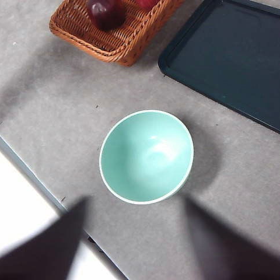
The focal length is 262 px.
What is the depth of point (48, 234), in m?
0.088
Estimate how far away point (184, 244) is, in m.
0.315
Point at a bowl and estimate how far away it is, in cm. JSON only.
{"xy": [146, 156], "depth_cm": 36.4}
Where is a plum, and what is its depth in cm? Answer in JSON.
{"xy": [107, 13], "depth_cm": 44.3}
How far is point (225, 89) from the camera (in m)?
0.365
